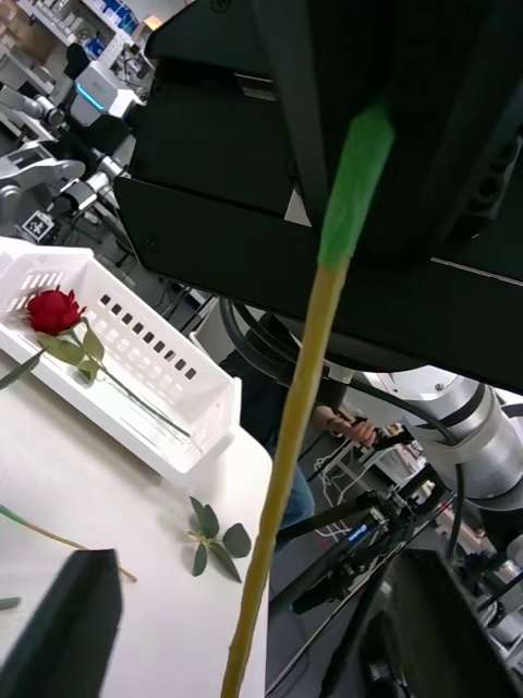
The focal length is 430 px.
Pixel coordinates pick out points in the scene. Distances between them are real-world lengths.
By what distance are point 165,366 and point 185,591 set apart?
0.414m

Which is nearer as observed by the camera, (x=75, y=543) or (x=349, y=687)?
(x=75, y=543)

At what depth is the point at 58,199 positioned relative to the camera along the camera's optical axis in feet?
5.881

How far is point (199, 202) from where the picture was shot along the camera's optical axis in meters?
0.091

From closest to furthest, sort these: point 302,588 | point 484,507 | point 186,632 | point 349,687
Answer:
point 484,507
point 186,632
point 302,588
point 349,687

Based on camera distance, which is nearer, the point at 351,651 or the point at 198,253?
the point at 198,253

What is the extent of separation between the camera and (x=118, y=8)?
5130 mm

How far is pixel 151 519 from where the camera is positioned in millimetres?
500

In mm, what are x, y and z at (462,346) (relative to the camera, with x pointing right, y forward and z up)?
(37, 78, 1)

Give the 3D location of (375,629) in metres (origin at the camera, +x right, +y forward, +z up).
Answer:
(0.580, 2.111, -1.402)

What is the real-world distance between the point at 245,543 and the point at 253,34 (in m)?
0.609

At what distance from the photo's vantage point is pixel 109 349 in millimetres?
754

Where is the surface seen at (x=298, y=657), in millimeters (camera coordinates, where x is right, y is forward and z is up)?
(97, 1052, -767)

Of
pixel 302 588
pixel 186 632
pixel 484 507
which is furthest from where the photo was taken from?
pixel 302 588

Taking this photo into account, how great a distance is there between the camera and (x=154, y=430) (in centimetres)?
65.2

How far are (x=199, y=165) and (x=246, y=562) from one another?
1.912 feet

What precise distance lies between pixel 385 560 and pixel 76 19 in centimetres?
667.2

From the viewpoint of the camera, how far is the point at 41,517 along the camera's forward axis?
390 millimetres

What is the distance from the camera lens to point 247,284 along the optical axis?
90mm

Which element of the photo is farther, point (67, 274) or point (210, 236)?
point (67, 274)

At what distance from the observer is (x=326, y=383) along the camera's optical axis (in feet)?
0.606

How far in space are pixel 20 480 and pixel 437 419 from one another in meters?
0.374

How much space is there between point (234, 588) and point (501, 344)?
52.8 cm
